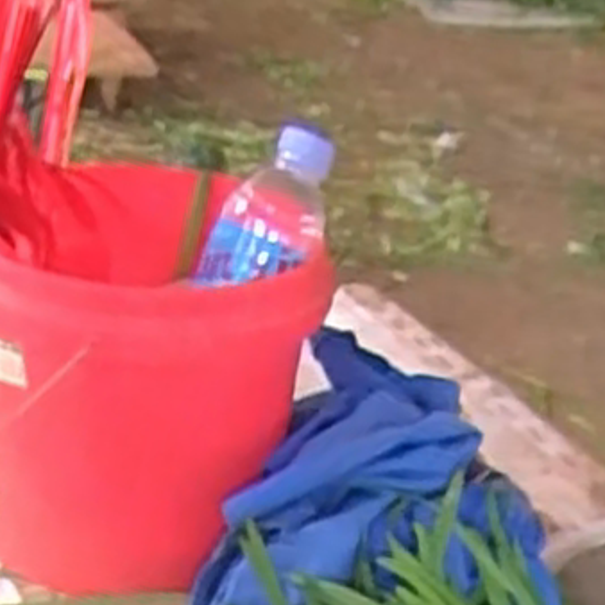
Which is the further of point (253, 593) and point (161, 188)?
point (161, 188)

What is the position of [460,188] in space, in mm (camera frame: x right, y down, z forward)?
(347, -250, 2784)

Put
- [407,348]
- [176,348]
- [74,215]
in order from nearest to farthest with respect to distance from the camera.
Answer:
[176,348] → [74,215] → [407,348]

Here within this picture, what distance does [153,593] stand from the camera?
2.302 ft

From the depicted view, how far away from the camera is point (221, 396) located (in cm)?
64.0

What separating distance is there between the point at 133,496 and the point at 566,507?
32.4cm

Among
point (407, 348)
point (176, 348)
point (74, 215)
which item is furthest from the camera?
point (407, 348)

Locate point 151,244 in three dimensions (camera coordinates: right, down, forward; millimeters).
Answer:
(-89, -34, 745)

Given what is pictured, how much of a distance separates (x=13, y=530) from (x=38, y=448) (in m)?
0.072

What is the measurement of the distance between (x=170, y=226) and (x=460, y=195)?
6.659 ft

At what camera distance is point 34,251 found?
2.042 ft

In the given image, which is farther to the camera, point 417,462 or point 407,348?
point 407,348

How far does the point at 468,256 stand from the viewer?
238.1cm

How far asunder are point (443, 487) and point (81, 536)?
0.205m

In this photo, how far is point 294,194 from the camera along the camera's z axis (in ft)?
2.409

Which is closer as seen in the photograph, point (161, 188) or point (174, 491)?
point (174, 491)

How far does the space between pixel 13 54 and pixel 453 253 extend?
1823 millimetres

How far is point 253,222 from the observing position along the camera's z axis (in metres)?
0.707

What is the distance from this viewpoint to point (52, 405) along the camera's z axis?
66.5 cm

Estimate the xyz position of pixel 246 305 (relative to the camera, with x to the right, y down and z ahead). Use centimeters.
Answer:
(-2.8, 0.1, 63.0)

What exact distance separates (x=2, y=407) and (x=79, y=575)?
0.382ft

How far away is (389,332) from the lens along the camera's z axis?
1.076 meters

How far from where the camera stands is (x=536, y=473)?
893 millimetres
